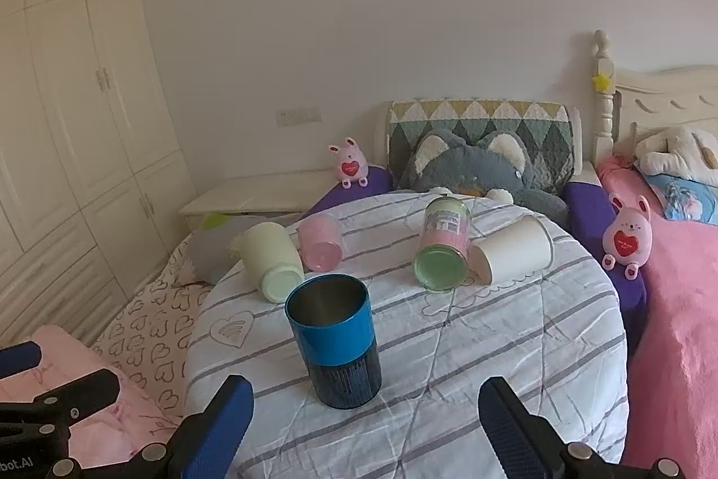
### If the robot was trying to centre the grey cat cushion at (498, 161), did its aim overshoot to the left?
Yes.

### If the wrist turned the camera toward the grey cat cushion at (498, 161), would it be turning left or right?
Right.

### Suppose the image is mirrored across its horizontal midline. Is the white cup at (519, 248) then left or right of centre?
Right.

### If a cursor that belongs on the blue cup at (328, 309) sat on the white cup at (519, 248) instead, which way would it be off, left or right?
Right.

